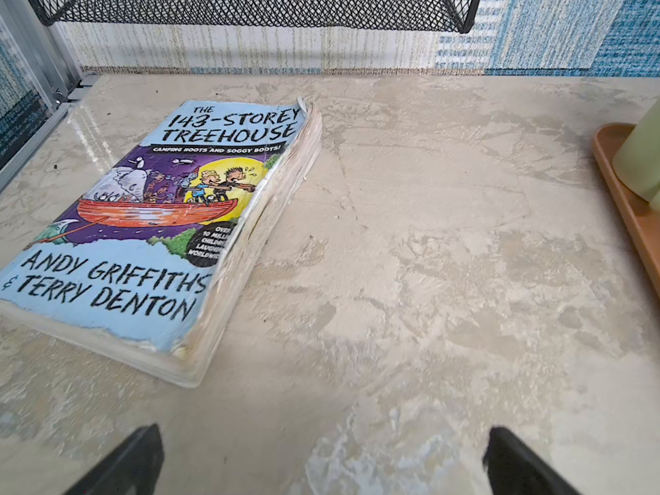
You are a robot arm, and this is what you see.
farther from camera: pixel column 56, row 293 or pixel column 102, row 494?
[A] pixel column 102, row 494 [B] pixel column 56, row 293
[B] pixel column 56, row 293

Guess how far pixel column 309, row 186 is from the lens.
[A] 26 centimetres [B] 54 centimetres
[A] 26 centimetres

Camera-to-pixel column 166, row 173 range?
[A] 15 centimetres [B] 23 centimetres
[B] 23 centimetres

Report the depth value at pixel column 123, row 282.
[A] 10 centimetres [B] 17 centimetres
[B] 17 centimetres

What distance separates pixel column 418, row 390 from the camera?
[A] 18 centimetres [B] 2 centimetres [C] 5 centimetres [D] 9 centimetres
[A] 18 centimetres

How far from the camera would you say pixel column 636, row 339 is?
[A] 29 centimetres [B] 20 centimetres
[B] 20 centimetres

